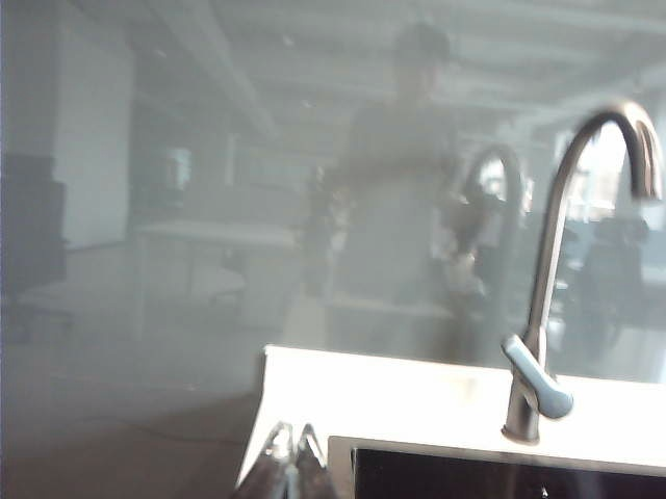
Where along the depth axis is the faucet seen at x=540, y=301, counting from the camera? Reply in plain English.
The estimated depth of the faucet seen at x=540, y=301 from the camera is 57.2 cm.
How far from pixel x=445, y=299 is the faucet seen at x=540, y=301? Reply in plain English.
The 3D distance between the faucet seen at x=540, y=301 and pixel x=445, y=299 comes to 12.6 cm.
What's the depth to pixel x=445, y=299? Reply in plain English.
Looking through the camera, pixel x=445, y=299 is about 65.3 cm away.
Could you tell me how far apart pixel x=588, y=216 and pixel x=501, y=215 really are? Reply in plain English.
distance from pixel x=588, y=216 to pixel x=501, y=215 is roughly 12.3 cm
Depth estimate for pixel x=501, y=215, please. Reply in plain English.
Pixel x=501, y=215 sits 64.0 cm from the camera.
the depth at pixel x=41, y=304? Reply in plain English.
Seen from the camera, pixel x=41, y=304 lies at a depth of 63.3 cm.
